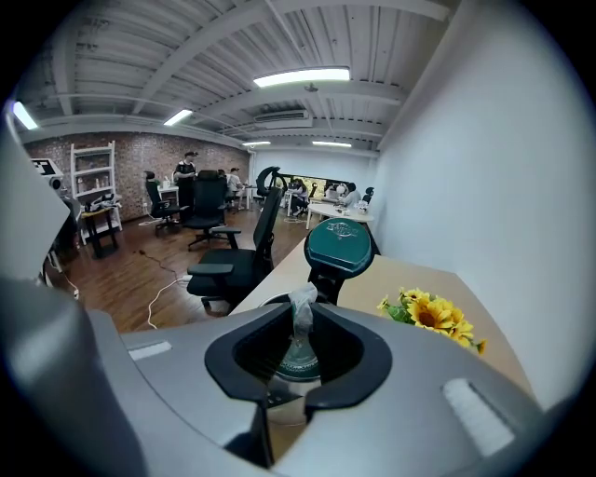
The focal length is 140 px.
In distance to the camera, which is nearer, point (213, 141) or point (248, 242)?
point (248, 242)

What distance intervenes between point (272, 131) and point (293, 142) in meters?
0.940

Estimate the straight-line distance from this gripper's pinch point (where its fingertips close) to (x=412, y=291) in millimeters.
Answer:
289

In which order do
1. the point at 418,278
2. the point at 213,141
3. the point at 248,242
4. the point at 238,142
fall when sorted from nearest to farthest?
the point at 418,278 → the point at 248,242 → the point at 213,141 → the point at 238,142

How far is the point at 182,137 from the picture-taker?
3600mm

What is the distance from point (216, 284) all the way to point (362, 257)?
81.8cm

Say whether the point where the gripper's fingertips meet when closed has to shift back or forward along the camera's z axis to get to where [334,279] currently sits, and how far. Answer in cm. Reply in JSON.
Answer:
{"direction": "forward", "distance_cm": 5.8}

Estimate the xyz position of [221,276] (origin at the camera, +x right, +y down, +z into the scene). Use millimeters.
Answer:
(-392, 207, 664)

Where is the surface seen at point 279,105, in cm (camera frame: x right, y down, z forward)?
(-47.3, -359.4, 303.7)

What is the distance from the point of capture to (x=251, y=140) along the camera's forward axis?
550.5 centimetres

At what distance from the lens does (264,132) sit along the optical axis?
4.779m

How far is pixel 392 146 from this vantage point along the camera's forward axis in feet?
8.465

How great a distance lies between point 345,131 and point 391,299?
16.446ft

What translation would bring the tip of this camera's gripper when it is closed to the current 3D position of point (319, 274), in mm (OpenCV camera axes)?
(35, -5, 65)

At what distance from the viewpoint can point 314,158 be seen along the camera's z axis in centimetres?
509.2

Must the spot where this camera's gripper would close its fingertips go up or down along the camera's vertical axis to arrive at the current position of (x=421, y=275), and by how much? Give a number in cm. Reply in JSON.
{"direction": "down", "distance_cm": 14.8}

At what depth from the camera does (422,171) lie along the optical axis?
1311mm

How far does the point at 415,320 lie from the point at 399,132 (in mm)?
3457

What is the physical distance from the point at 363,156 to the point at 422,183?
13.240 ft

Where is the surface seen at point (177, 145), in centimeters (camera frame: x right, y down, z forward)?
(-419.6, -317.9, 352.9)

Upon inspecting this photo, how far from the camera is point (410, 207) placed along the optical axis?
161.7cm

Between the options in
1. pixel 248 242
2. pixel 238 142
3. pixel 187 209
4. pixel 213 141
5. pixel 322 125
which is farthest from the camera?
pixel 238 142

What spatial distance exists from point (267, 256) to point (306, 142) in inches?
219.09

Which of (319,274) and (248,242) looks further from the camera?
(248,242)

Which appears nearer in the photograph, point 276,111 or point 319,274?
point 319,274

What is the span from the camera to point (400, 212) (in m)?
1.935

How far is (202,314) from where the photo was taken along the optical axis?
3.368 ft
